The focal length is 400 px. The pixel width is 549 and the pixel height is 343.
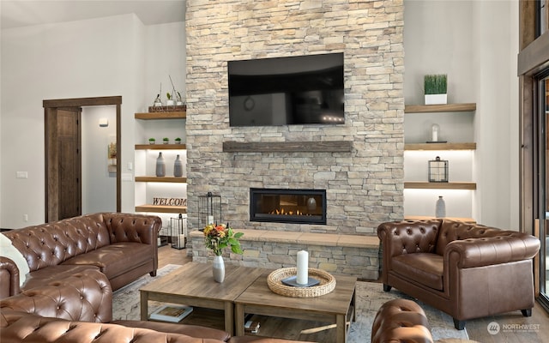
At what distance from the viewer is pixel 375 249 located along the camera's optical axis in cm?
473

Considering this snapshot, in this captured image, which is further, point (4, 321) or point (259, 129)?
point (259, 129)

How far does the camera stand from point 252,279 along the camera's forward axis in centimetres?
342

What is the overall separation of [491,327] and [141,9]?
618 cm

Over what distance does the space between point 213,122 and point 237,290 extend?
10.1 ft

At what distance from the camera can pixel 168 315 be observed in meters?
3.24

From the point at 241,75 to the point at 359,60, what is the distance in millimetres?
1583

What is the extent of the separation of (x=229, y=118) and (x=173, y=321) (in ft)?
10.1

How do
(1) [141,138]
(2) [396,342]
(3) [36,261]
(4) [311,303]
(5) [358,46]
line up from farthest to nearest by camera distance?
1. (1) [141,138]
2. (5) [358,46]
3. (3) [36,261]
4. (4) [311,303]
5. (2) [396,342]

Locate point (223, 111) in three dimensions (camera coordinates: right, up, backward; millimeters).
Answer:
(-712, 844, -5629)

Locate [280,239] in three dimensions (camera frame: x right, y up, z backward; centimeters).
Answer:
(8, -85, -500)

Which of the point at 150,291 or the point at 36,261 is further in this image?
the point at 36,261

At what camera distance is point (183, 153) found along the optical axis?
6.53 meters

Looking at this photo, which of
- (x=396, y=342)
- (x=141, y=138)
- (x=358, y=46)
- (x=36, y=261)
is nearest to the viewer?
(x=396, y=342)

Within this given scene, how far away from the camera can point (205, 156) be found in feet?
18.8

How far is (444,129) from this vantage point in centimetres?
539

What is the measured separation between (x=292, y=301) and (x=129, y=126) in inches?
182

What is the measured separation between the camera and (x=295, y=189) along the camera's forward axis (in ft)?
17.8

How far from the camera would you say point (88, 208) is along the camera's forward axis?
8602mm

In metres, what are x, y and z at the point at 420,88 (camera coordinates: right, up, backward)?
(1.99, 1.12, -5.48)

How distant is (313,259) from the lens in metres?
4.97

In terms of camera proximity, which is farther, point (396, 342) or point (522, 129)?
point (522, 129)

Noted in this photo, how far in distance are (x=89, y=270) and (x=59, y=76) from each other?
549cm
